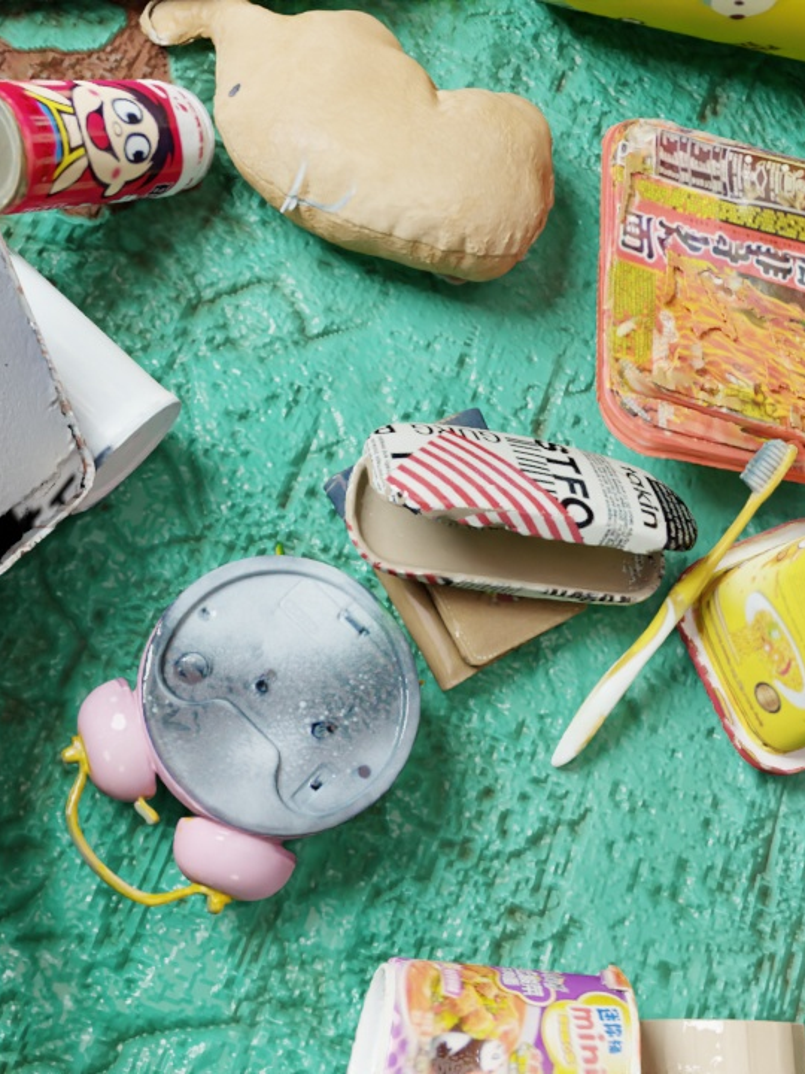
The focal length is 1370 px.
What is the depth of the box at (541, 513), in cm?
62.7
